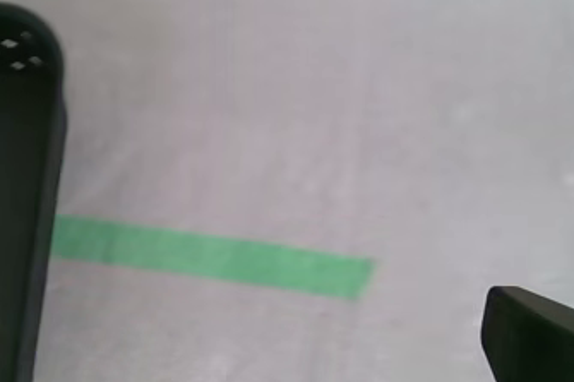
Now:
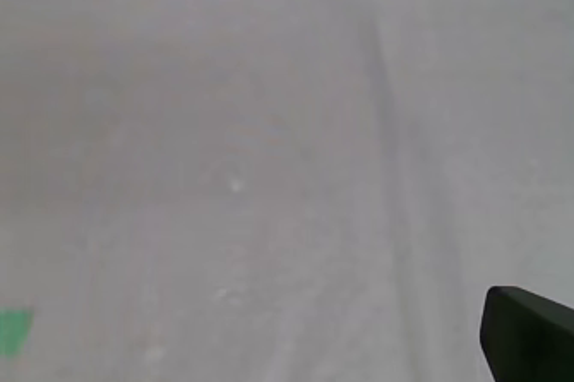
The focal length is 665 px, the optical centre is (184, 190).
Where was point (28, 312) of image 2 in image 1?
[369, 262]
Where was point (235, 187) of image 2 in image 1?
[568, 182]
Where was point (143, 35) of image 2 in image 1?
[493, 19]
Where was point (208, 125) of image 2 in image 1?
[547, 119]
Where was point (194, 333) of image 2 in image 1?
hidden
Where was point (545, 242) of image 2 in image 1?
out of view
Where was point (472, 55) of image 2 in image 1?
out of view
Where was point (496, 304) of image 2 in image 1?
on the gripper
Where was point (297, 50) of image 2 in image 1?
out of view
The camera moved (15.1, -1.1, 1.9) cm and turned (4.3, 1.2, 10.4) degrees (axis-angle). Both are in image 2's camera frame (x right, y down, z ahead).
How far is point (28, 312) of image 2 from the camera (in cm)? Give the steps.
Same point in image 1: (369, 262)
Lens distortion: small
Without the rotation = (369, 262) rotated by (-4.3, -1.2, -10.4) degrees = (370, 279)
Parallax in x = 370 - 28 = 342 px
Pixels from centre = 370 - 184 = 186 px
Depth = (focal length · move right - pixels from centre · move ahead) / parallax = (665 · 15.1 - 186 · 1.9) / 342 = (10041.5 - 353.4) / 342 = 9688.1 / 342 = 28.3 cm
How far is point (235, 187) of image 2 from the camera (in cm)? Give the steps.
Same point in image 1: (568, 182)
Lens distortion: small
Without the rotation = (568, 182) rotated by (-4.3, -1.2, -10.4) degrees = (546, 164)
Parallax in x = 546 - 235 = 311 px
Pixels from centre = 546 - 184 = 362 px
Depth = (focal length · move right - pixels from centre · move ahead) / parallax = (665 · 15.1 - 362 · 1.9) / 311 = (10041.5 - 687.8) / 311 = 9353.7 / 311 = 30.1 cm
